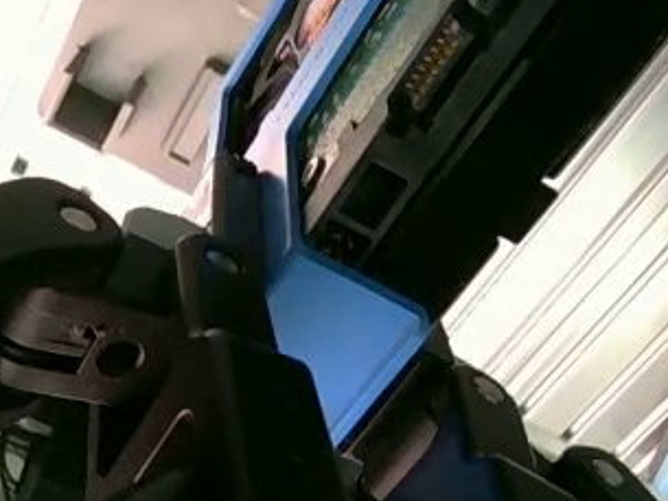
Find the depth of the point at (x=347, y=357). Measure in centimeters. 13.7 centimeters.
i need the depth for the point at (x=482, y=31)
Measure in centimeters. 12.5 centimeters.
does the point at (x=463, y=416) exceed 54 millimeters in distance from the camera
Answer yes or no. Yes.
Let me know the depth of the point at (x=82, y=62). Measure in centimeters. 45.4 centimeters.
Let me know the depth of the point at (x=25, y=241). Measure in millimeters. 97 millimeters.
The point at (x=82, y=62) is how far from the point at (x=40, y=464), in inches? 37.0 inches.
